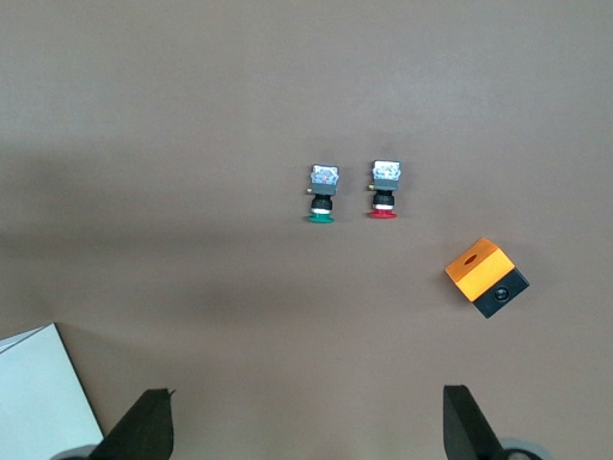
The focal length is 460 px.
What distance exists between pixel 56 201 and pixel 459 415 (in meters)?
0.70

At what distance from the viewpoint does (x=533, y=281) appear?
64.7 centimetres

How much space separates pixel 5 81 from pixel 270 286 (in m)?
0.47

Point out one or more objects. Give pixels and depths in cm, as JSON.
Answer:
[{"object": "cabinet", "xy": [13, 405], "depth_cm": 60.1}, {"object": "green-capped button", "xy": [322, 195], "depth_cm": 63.3}, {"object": "orange box", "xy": [486, 277], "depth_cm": 57.6}, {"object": "red-capped button", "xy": [386, 189], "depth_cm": 61.7}]

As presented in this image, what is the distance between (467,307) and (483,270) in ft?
0.35

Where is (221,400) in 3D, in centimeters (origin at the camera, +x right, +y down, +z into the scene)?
(-13.0, 26.4, 72.5)

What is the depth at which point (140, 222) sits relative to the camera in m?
0.69

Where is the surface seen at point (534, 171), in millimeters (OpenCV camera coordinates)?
(317, -81, 620)

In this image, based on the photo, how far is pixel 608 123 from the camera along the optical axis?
599 millimetres

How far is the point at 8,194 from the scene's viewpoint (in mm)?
696

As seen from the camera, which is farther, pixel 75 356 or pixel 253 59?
pixel 75 356

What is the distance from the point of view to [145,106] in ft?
2.15

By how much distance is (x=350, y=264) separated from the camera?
2.190 ft

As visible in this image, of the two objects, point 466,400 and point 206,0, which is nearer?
point 466,400

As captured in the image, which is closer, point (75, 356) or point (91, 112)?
point (91, 112)

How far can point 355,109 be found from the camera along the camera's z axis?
0.63m

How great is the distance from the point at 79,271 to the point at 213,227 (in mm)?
215

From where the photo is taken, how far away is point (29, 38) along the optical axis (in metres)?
0.65
